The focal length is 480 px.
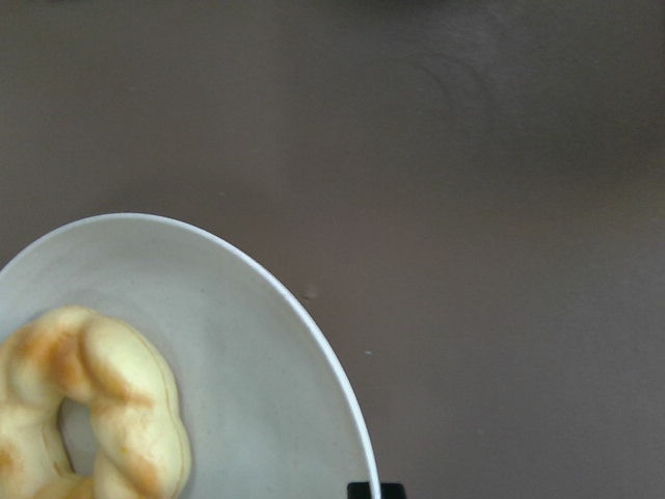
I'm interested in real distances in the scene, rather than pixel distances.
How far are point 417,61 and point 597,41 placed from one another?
0.07 metres

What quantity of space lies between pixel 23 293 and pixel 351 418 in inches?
5.43

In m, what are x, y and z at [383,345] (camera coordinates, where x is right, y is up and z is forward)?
(0.021, -0.041, 0.199)

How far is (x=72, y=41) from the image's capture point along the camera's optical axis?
23.6 centimetres

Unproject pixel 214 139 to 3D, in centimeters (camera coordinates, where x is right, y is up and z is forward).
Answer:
(-5.4, 4.9, 21.9)

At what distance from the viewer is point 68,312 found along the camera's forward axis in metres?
0.18

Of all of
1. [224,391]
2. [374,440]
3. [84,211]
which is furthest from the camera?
[84,211]

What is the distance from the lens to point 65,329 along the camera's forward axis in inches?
6.93

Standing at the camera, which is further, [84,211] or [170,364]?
[84,211]

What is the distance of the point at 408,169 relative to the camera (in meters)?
0.20

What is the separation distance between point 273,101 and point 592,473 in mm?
198

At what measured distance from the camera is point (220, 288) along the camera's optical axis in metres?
0.17

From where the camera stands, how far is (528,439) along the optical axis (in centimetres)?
18.7

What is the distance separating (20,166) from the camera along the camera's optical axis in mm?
239

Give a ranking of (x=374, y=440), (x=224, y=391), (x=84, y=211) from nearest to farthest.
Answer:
1. (x=224, y=391)
2. (x=374, y=440)
3. (x=84, y=211)

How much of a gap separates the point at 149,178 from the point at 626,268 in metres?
0.21

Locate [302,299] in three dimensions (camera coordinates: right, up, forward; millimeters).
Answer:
(-13, -22, 207)

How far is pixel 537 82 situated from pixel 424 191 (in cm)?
6.2

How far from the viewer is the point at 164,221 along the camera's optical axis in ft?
0.56

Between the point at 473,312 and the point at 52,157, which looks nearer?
the point at 473,312

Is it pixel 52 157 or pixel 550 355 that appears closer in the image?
pixel 550 355

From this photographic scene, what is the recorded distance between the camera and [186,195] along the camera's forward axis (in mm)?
220

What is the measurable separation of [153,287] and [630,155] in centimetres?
18.9
